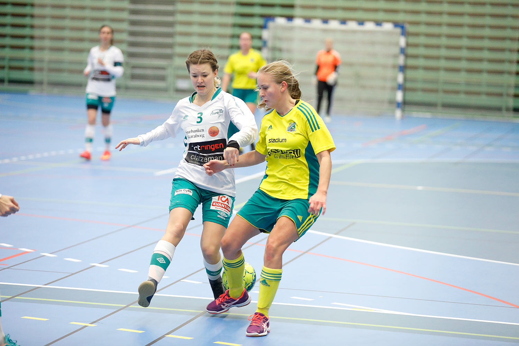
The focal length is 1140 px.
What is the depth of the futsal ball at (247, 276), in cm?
796.5
